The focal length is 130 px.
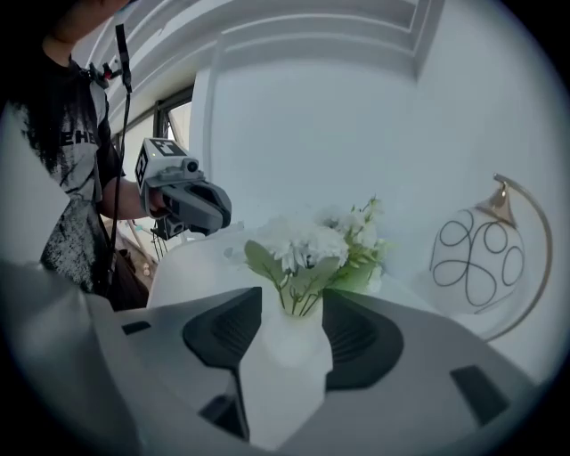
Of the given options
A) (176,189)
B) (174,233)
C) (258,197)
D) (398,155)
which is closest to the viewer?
(176,189)

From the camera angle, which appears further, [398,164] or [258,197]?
[258,197]

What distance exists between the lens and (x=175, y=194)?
0.475ft

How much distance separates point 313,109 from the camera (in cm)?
42.5

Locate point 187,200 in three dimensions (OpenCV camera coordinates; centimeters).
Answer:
(-12.6, -3.1, 14.5)

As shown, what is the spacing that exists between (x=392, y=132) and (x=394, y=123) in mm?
39

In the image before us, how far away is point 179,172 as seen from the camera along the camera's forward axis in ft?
0.558

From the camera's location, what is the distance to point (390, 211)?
18.48 inches

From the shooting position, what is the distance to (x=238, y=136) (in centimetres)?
53.5

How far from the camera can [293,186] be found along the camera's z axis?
1.863ft

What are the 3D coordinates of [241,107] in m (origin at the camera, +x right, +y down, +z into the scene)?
(-0.206, -0.536, 0.475)

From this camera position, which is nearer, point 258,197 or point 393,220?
point 393,220

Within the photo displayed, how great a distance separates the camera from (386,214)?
1.563 feet

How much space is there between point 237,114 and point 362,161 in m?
0.583

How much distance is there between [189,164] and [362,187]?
56.2cm

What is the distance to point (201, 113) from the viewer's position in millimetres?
482

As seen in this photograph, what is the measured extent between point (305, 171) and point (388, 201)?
36.9 centimetres
